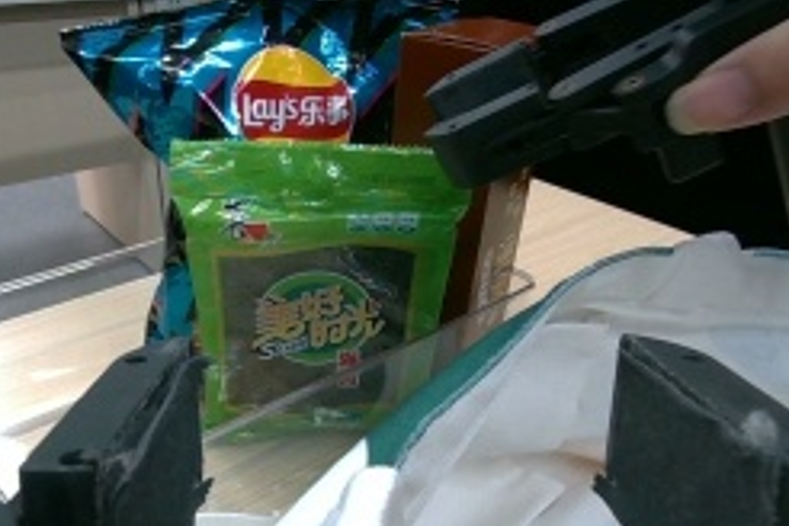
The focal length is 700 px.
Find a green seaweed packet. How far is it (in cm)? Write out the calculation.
Location: (315, 306)
Opposite edges: (197, 283), (444, 283)
Apparent size = 444 - 197 = 247 px
Actual size ≈ 10.1 cm
Depth = focal length · actual size / apparent size = 700 · 10.1 / 247 = 28.6 cm
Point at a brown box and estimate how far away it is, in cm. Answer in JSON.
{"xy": [476, 219], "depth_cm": 29.2}
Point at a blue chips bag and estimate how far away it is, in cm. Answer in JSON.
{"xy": [287, 81], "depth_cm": 30.1}
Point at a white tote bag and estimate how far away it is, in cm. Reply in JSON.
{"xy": [524, 412], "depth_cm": 27.9}
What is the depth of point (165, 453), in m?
0.08
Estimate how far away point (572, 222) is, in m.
0.61
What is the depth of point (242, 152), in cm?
26.3
